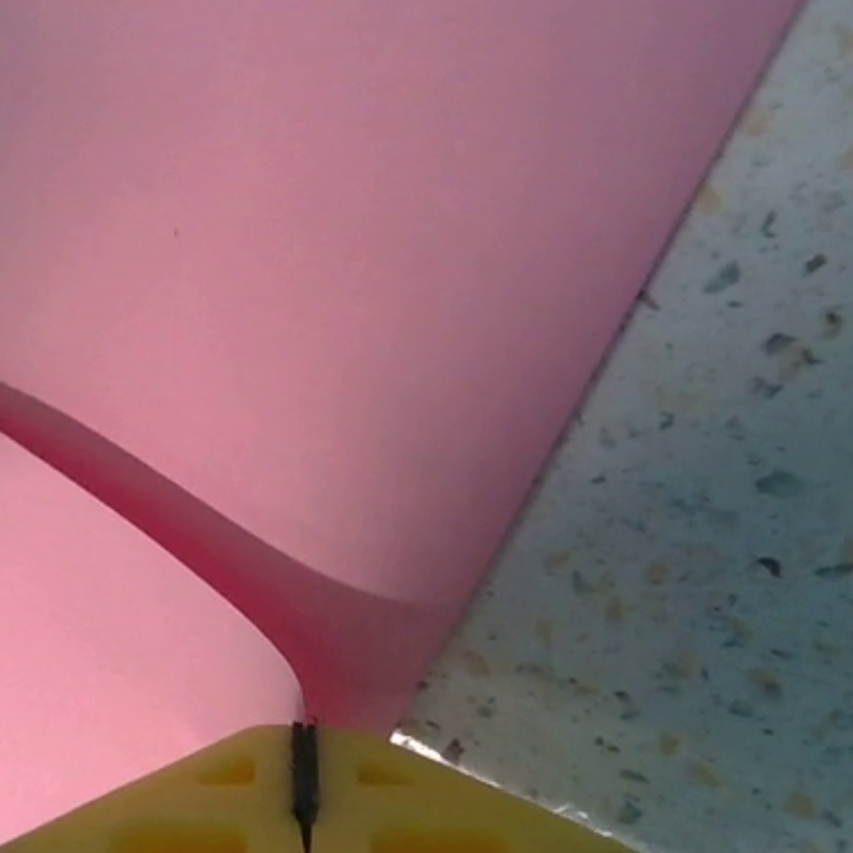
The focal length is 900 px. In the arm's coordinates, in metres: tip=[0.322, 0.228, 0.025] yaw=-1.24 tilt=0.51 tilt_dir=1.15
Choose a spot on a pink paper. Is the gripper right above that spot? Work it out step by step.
Pink paper: pixel (271, 198)
Going straight down, the gripper lands at: (359, 717)
Gap right in the image ≈ -0.010 m
Gap up in the image ≈ 0.061 m
Image right, in the arm's axes = (cos(yaw), sin(yaw)) = (cos(-1.24), sin(-1.24)) = (0.325, -0.946)
Image up, in the arm's axes = (-sin(yaw), cos(yaw)) = (0.946, 0.325)
Move = gap right * image right + gap up * image up = -0.010 * (0.325, -0.946) + 0.061 * (0.946, 0.325) = (0.054, 0.029) m
Goal = tip + move = (0.322, 0.228) + (0.054, 0.029) = (0.376, 0.257) m
Distance to move = sqrt(0.054^2 + 0.029^2) = 0.061 m
Lined up (within 0.02 m)? 0.061 >= 0.02, so no
